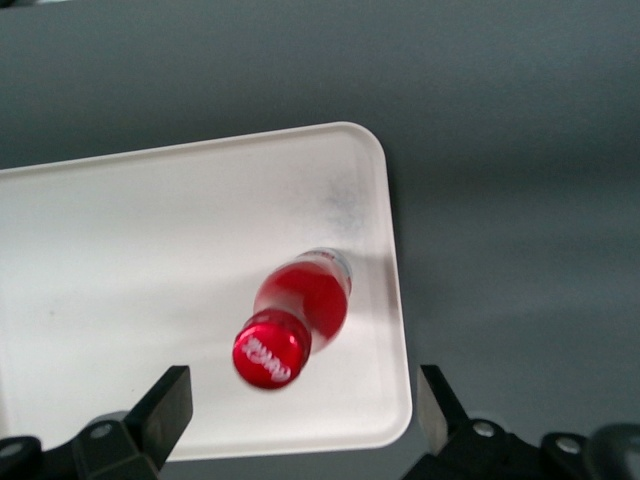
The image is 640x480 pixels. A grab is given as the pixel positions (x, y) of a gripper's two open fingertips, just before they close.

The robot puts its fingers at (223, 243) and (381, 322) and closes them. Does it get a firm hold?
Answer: No

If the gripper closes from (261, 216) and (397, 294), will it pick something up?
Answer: No

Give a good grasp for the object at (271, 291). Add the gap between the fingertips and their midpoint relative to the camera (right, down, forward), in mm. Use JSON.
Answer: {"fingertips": [[239, 292], [338, 351]], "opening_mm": 49, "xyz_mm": [-15, 35, 165]}

